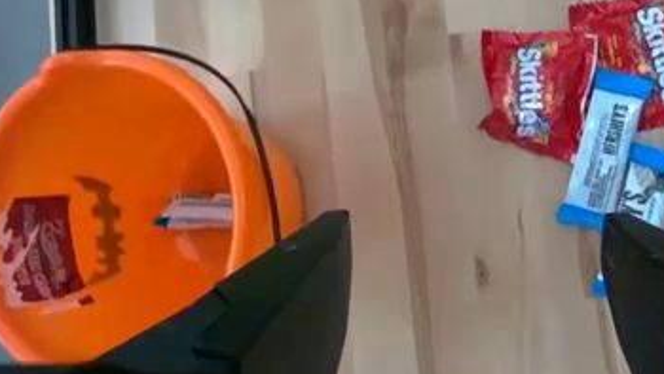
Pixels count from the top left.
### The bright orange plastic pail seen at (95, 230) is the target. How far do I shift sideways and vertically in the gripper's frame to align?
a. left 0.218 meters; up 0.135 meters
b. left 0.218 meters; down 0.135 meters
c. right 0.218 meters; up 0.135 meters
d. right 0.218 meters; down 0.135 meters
b. left 0.218 meters; down 0.135 meters

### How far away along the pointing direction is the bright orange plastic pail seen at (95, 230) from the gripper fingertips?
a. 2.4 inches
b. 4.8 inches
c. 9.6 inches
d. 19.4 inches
c. 9.6 inches

